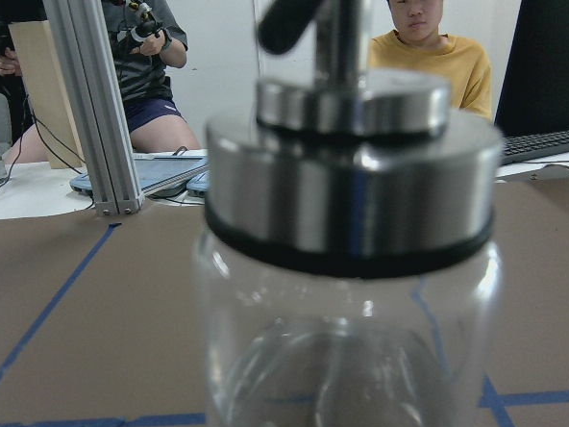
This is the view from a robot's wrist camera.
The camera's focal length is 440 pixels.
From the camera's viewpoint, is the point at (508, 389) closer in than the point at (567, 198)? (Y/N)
Y

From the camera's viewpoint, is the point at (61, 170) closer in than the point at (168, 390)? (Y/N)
N

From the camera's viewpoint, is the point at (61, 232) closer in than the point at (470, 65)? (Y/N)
Y

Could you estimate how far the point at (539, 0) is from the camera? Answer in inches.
25.9 in

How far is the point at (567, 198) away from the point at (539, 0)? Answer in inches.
11.9 in

